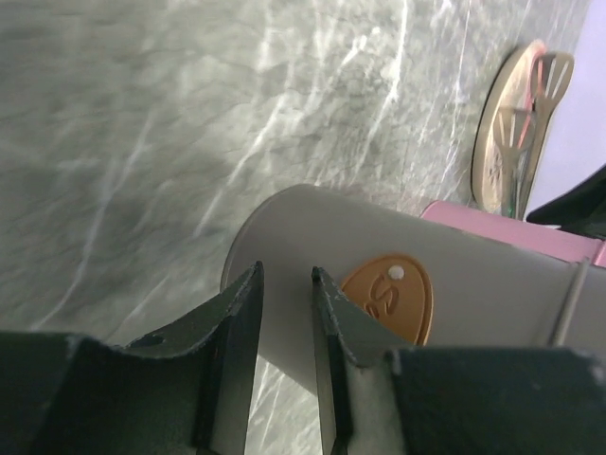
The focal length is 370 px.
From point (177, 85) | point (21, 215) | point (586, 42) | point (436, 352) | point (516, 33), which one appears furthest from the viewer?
point (586, 42)

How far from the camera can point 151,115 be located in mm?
140

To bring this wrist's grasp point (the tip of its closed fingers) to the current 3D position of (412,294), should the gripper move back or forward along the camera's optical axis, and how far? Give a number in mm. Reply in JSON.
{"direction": "back", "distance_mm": 21}

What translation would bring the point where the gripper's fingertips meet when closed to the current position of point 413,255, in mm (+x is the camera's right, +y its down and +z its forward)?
(49, -8, -7)

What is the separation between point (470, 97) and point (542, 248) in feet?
0.53

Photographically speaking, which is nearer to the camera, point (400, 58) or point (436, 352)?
point (436, 352)

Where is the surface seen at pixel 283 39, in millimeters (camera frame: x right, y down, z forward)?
(-9, -91, 176)

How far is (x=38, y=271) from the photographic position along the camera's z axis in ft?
0.42

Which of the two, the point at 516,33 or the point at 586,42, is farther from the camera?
the point at 586,42

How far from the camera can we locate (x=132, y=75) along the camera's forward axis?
131mm

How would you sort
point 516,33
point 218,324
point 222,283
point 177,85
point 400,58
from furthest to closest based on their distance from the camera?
point 516,33 > point 400,58 > point 222,283 > point 177,85 > point 218,324

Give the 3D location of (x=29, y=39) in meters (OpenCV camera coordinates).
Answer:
(-0.080, -0.056, 0.108)

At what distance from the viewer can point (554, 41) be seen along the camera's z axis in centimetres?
54.2

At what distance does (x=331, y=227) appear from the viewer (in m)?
0.17

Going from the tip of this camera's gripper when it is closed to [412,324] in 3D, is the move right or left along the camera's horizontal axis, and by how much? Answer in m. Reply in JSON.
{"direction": "right", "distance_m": 0.042}

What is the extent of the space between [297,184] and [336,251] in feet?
0.22

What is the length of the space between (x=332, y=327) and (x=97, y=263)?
0.335 ft

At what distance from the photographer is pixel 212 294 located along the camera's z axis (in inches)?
7.47

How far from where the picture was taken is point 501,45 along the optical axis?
1.268ft

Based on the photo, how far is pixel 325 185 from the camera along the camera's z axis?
233 millimetres

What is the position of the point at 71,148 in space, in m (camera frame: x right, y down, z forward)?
(-0.078, -0.027, 0.124)

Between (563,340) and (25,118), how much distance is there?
0.17 m

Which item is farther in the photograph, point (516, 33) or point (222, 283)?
point (516, 33)

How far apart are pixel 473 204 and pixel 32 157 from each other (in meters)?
0.47

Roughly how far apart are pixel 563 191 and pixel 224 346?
2.918 feet

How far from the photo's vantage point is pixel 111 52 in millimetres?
124

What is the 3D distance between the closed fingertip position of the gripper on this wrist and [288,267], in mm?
21
